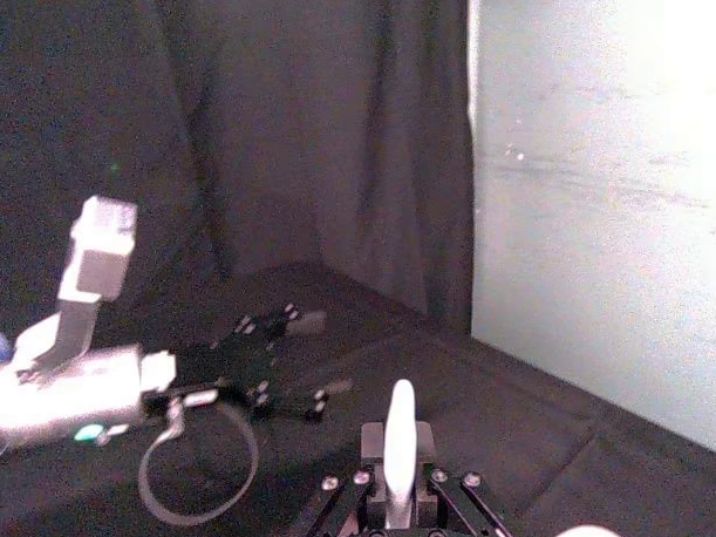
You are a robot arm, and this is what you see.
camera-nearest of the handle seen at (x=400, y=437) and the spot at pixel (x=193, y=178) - The handle seen at (x=400, y=437).
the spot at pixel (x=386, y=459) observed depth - 5.4 inches.
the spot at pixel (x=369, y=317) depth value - 26.1 inches.
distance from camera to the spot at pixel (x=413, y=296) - 37.8 inches.
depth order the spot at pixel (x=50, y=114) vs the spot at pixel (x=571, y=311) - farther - The spot at pixel (x=571, y=311).
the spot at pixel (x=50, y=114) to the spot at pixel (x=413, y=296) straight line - 26.8 inches.
